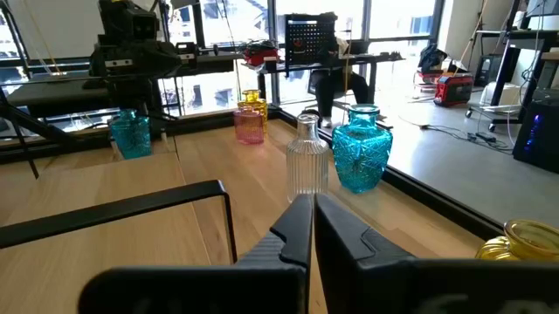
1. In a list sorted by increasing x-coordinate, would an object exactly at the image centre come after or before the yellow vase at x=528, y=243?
Before.
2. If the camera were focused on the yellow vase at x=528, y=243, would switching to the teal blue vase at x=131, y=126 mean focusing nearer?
No.
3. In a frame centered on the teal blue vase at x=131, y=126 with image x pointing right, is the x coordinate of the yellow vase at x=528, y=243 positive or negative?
Positive.
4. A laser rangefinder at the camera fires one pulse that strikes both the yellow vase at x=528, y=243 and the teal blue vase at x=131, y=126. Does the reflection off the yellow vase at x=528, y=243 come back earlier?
Yes.
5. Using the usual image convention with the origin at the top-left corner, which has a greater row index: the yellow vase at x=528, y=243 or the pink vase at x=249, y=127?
The yellow vase.
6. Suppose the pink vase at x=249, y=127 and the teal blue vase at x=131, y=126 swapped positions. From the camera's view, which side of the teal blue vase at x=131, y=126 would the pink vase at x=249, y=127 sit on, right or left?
Left.
